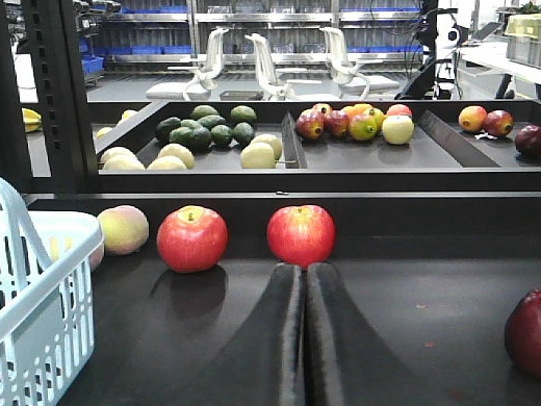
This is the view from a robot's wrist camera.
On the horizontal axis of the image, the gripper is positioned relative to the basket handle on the right.
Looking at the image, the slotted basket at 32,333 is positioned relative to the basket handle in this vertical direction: down.
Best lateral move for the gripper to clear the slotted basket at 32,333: right.
